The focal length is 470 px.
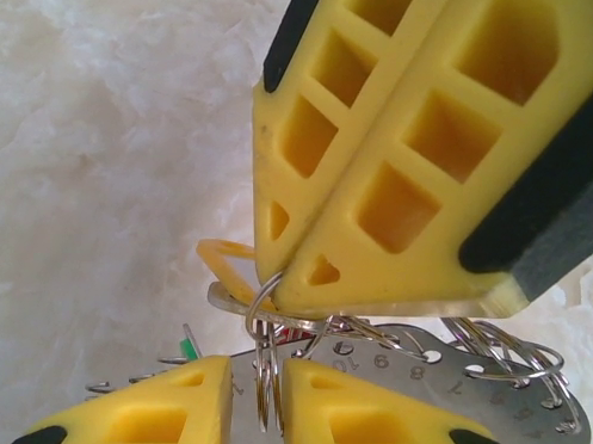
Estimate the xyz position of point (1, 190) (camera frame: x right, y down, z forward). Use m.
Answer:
(-0.162, -0.017, 0.244)

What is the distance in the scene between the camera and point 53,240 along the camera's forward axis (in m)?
0.235

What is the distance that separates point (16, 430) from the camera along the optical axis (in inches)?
7.41

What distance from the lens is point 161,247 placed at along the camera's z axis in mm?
245

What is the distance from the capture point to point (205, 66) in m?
0.324

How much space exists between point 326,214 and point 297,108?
19 millimetres

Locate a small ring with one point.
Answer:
(265,325)

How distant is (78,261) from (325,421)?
20.0 centimetres

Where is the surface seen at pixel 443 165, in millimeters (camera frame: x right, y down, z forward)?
(19, -7, 63)

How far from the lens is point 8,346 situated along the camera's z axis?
20.4 centimetres

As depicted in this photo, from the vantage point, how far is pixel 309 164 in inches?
3.21

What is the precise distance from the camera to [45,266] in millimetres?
227

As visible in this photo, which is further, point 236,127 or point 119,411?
point 236,127

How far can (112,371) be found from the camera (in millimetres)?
208

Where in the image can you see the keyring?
(453, 378)

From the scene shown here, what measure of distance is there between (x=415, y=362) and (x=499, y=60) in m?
0.105

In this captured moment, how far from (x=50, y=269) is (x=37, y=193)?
4.8 centimetres

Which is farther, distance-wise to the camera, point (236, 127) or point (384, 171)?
point (236, 127)

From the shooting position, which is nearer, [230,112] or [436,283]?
[436,283]
